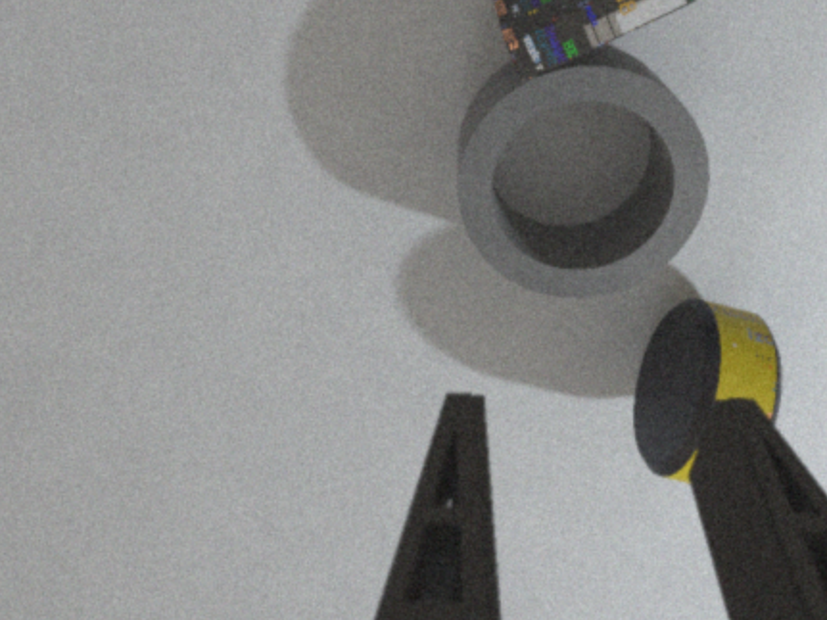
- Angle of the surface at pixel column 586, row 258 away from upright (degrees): 0
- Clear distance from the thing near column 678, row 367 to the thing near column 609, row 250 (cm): 3.3
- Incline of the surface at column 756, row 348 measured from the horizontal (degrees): 65
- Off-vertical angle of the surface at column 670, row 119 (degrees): 90
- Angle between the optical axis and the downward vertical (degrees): 29
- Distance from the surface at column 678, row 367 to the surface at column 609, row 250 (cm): 6.5
